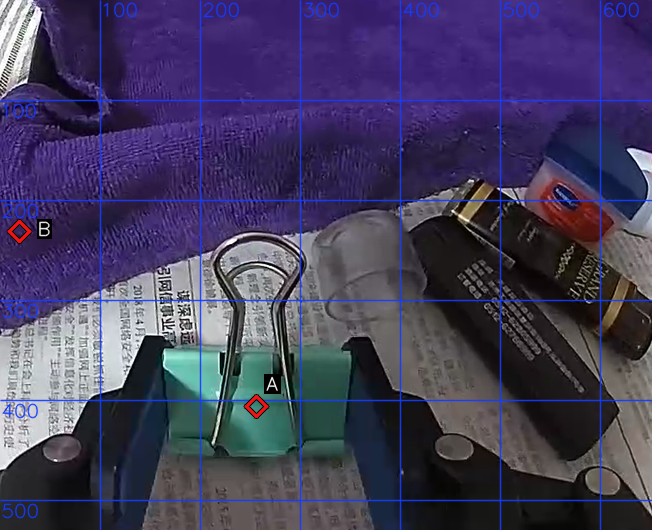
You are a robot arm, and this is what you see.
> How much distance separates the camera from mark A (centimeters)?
10.6 cm.
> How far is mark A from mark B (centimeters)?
7.0 cm.
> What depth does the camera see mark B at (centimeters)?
10.7 cm.
